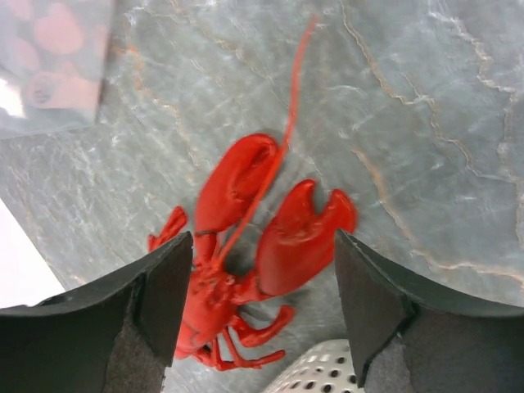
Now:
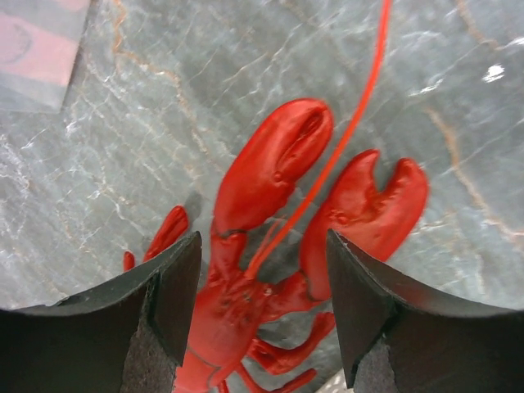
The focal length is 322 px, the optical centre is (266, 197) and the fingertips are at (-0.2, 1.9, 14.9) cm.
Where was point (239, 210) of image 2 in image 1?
[209, 216]
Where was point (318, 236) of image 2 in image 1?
[265, 244]
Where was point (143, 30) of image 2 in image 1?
[153, 75]
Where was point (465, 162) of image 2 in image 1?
[391, 197]
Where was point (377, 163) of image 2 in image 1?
[315, 190]
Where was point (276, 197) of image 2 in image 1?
[234, 210]
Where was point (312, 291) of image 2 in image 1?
[262, 286]
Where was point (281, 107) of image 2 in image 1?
[239, 140]
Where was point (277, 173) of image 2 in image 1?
[233, 192]
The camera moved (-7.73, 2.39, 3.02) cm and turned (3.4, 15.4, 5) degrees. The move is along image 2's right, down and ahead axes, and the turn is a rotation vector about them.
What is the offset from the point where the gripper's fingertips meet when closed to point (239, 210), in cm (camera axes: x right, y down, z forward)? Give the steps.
In image 1: (209, 216)
Lens distortion: small
Without the rotation = (209, 216) rotated by (-3.4, -15.4, -5) degrees = (115, 247)
Disparity in x = 115 - 239 = -124 px
Pixels from centre = 115 - 266 = -151 px
Depth = (focal length * move right - pixels from centre * move ahead) / disparity = (322 * (-7.73) - (-151) * 3.02) / (-124) = (-2489.06 - (-456.02)) / (-124) = -2033.04 / (-124) = 16.4 cm
Right of the camera = (x - centre x) * depth / focal length = (239 - 266) * 16.4 / 322 = -1.4 cm
Down from the camera = (y - centre y) * depth / focal length = (210 - 197) * 16.4 / 322 = 0.7 cm
From the fingertips = (right, down, depth) - fingertips = (-1.4, 0.7, 16.4) - (-0.2, 1.9, 14.9) = (-1.2, -1.2, 1.5) cm
Would closing now pinch that exact spot? no
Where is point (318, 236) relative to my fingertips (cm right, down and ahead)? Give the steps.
In image 1: (265, 244)
Lens distortion: small
Without the rotation = (265, 244) rotated by (-3.4, -15.4, -5) degrees = (181, 270)
Disparity in x = 181 - 318 = -137 px
Pixels from centre = 181 - 266 = -85 px
Depth = (focal length * move right - pixels from centre * move ahead) / disparity = (322 * (-7.73) - (-85) * 3.02) / (-137) = (-2489.06 - (-256.7)) / (-137) = -2232.36 / (-137) = 16.3 cm
Right of the camera = (x - centre x) * depth / focal length = (318 - 266) * 16.3 / 322 = 2.6 cm
Down from the camera = (y - centre y) * depth / focal length = (236 - 197) * 16.3 / 322 = 2.0 cm
From the fingertips = (right, down, depth) - fingertips = (2.6, 2.0, 16.3) - (-0.2, 1.9, 14.9) = (2.8, 0.1, 1.4) cm
Would closing now pinch that exact spot? maybe
